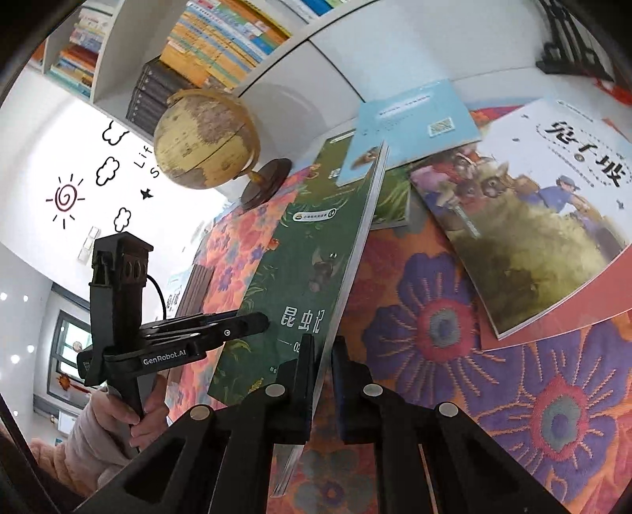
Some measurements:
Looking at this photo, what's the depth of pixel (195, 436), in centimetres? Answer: 5 centimetres
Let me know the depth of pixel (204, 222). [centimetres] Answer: 73 centimetres
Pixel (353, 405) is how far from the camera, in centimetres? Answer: 7 centimetres
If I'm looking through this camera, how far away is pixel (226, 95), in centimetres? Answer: 29 centimetres
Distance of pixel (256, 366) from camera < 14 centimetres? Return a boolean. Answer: False
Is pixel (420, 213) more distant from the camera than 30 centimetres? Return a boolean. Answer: False
